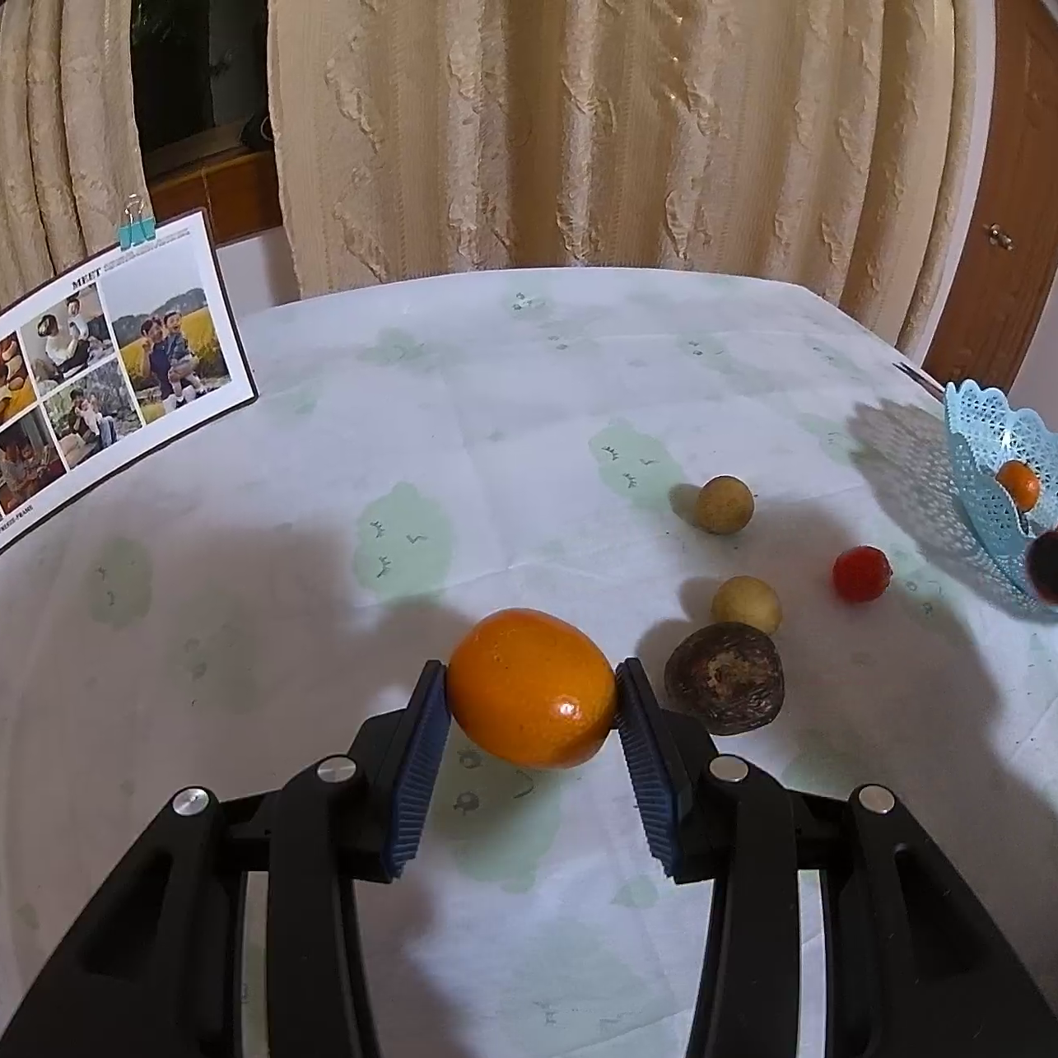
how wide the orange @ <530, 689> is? 3.8 cm
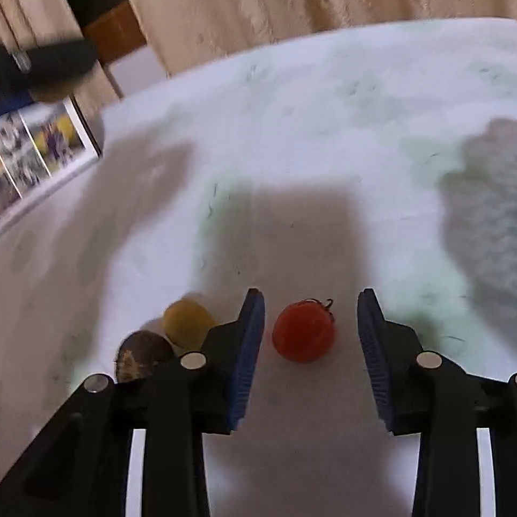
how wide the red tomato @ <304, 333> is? 2.5 cm
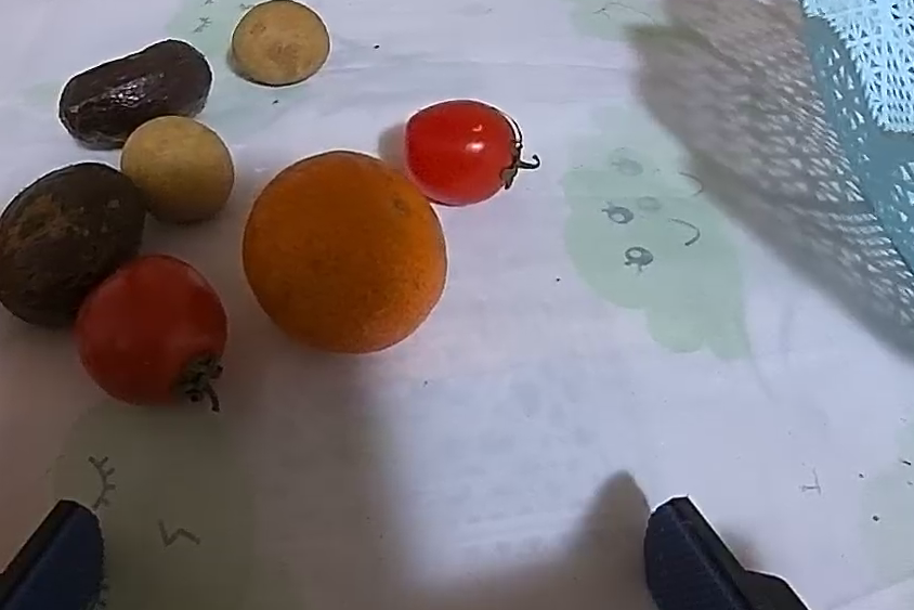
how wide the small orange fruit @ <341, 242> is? 3.6 cm
